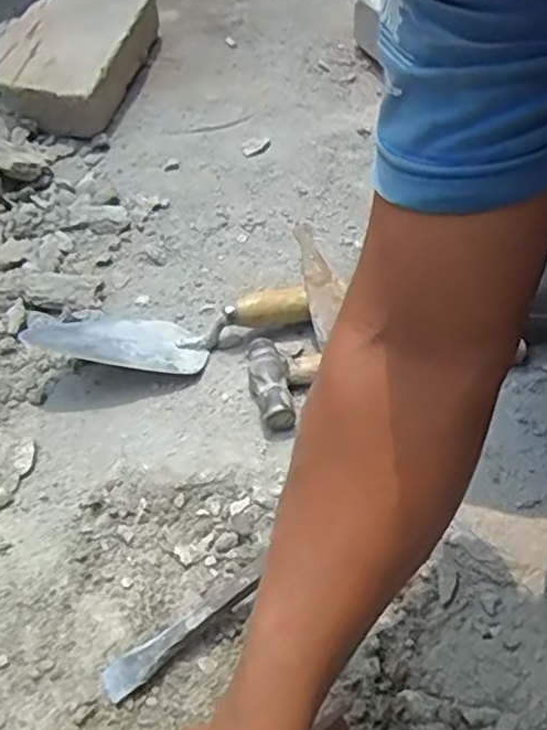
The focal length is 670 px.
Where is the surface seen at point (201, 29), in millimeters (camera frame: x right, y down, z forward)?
(-124, -575, 1135)

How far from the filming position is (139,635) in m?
0.487

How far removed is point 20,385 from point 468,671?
1.432 ft

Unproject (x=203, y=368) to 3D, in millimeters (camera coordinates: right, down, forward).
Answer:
(-65, 3, 626)

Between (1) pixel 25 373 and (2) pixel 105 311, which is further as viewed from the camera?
(2) pixel 105 311

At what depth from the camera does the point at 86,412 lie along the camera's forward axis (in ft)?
1.952

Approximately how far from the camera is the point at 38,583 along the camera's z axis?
496mm

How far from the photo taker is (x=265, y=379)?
1.902 ft

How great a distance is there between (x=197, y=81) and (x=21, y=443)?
0.685 meters

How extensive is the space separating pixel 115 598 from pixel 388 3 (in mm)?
429

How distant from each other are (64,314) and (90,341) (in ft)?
0.261

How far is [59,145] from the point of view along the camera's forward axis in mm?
913

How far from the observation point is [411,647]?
0.482 meters

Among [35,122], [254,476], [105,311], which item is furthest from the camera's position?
[35,122]

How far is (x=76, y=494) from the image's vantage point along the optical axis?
54.4 cm

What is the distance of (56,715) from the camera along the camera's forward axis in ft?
1.491

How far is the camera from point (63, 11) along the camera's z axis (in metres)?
0.986

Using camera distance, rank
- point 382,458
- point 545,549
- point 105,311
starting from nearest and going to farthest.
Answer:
point 382,458
point 545,549
point 105,311

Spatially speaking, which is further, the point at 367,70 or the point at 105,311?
the point at 367,70

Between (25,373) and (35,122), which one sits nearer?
(25,373)

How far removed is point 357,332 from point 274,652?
0.161m

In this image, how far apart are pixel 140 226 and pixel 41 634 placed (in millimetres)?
478

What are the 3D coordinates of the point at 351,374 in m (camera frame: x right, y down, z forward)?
(0.036, 0.004, 0.315)
